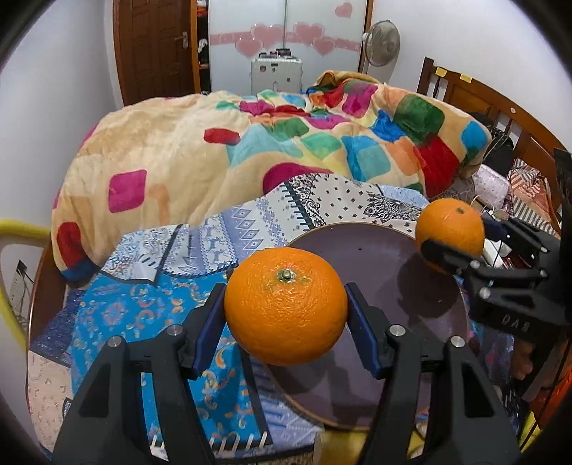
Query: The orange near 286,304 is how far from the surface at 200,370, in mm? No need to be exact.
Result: 42
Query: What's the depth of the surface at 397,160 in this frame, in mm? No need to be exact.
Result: 451
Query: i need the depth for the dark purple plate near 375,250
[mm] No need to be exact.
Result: 213
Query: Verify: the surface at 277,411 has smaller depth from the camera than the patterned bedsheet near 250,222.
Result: yes
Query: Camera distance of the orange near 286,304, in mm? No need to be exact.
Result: 84
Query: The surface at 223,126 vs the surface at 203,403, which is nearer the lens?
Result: surface at 203,403
